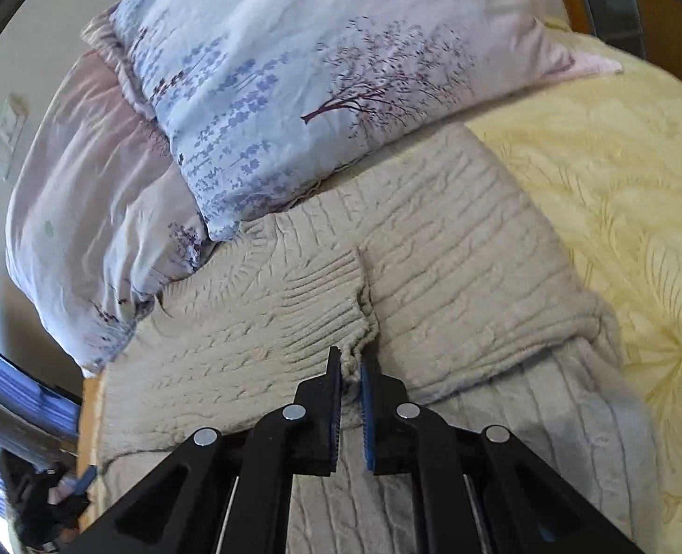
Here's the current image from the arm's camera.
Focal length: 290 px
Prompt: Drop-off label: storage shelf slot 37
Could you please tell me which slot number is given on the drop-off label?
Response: The drop-off label gives slot number 37.

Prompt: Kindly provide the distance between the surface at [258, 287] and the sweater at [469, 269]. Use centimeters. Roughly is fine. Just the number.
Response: 15

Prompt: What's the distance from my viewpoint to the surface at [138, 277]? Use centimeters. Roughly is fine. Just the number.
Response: 29

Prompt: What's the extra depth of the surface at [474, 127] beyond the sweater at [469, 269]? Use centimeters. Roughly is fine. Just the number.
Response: 7

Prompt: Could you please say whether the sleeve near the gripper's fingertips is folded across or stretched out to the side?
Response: Folded across

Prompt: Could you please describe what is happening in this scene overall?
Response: A black two-fingered gripper is reaching down to a beige cable-knit garment, with part of the fabric bunched at its fingertips. The garment is laid out on a yellow patterned cover, and pillows with floral and tree prints lie behind it.

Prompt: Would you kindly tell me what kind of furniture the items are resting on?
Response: A bed

